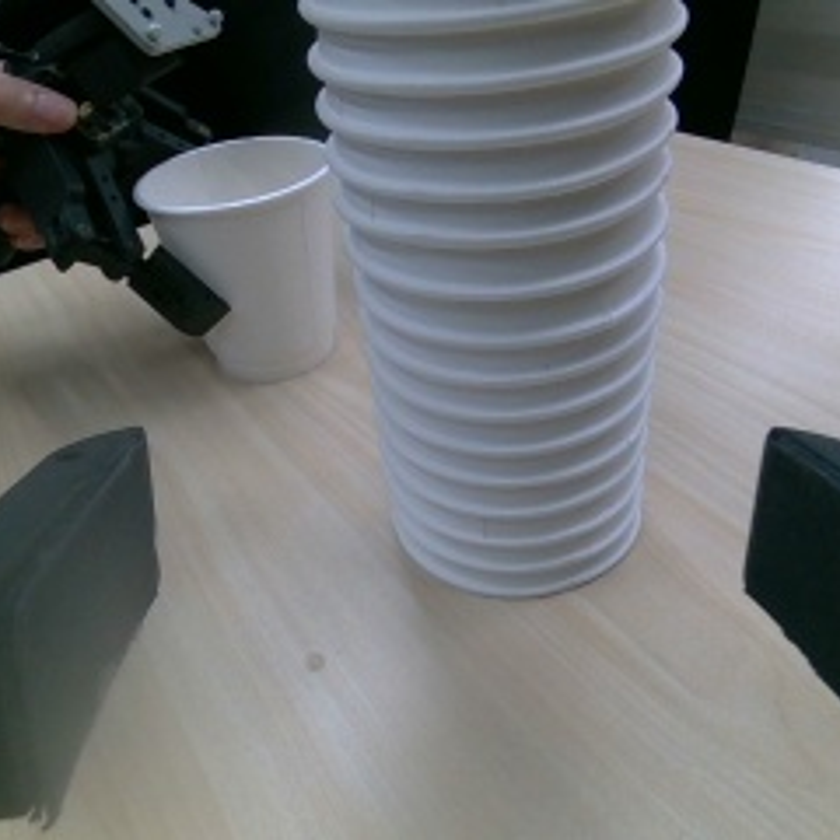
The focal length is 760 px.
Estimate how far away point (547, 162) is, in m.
0.161
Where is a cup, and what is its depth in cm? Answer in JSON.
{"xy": [253, 246], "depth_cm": 31.6}
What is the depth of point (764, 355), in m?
0.332
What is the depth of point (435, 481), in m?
0.224
